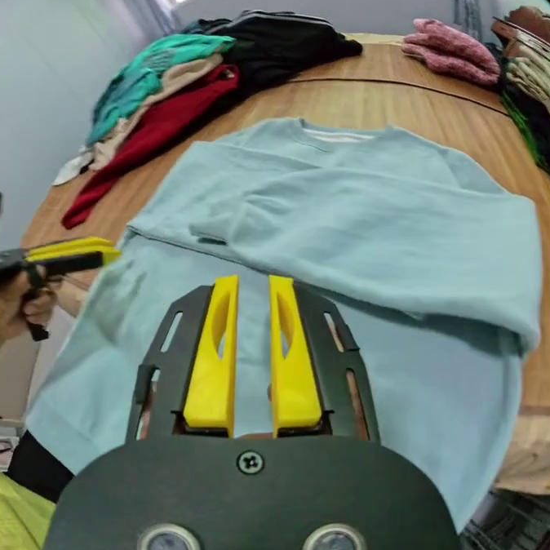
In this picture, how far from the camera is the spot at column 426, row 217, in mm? The spot at column 426, row 217 sits about 296mm away.
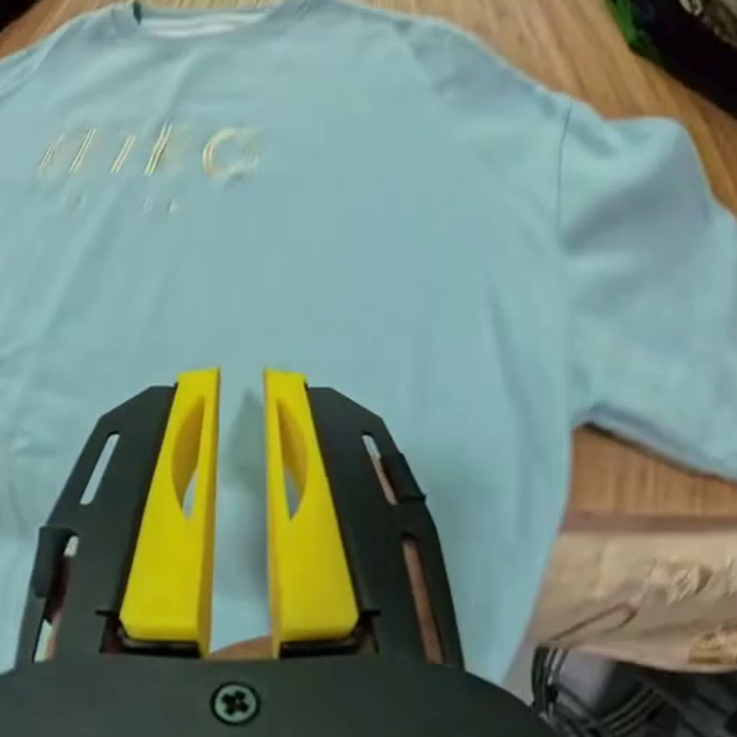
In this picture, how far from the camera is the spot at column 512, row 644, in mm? The spot at column 512, row 644 sits about 202mm away.
